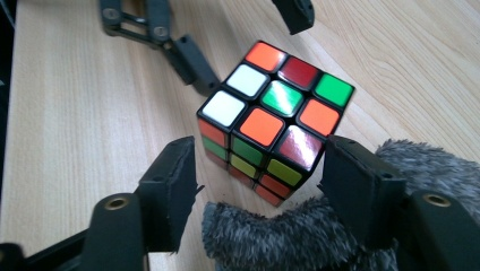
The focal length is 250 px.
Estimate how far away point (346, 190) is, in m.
0.081
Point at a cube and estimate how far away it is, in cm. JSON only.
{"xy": [268, 115], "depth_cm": 9.1}
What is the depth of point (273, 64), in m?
0.100
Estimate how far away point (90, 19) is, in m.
0.208
